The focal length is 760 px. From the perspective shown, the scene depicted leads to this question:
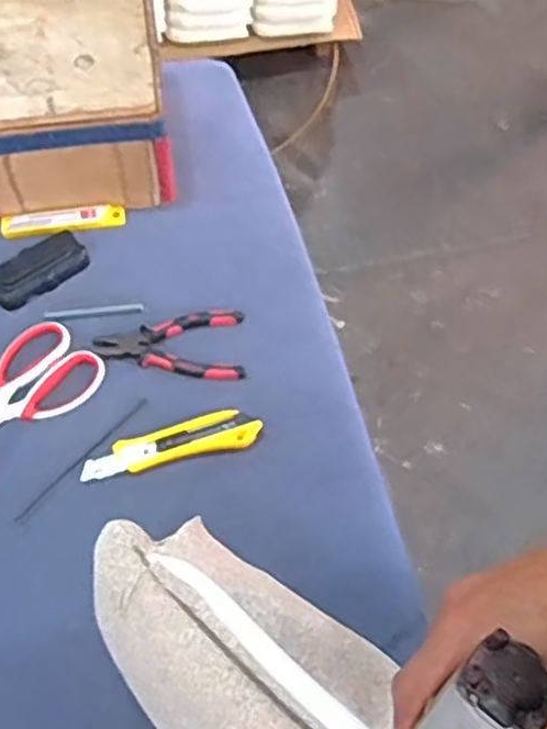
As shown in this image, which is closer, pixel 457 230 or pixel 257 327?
pixel 257 327

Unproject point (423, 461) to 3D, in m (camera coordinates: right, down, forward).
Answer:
(0.306, 0.199, 1.551)

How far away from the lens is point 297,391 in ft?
2.505

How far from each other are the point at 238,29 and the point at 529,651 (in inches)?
77.43

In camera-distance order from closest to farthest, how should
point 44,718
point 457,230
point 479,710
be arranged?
point 479,710 → point 44,718 → point 457,230

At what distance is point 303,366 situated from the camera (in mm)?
778

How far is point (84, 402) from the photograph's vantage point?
755 millimetres

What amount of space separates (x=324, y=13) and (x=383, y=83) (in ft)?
0.800

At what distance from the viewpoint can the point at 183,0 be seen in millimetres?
1935

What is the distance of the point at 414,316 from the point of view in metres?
1.723

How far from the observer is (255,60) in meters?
2.109

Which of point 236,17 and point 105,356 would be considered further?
point 236,17

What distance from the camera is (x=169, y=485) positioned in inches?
28.19

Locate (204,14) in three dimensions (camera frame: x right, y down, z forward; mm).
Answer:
(-175, -890, 1977)

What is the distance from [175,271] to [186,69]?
0.330 m

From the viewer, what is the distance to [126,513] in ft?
2.313

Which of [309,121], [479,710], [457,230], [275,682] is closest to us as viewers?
[479,710]

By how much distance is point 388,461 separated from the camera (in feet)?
5.110

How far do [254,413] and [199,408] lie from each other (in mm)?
55

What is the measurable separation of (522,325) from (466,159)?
57.5 centimetres

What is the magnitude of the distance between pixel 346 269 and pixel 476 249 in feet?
1.026

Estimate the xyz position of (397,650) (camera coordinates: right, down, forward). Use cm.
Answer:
(10.5, 24.3, 63.9)
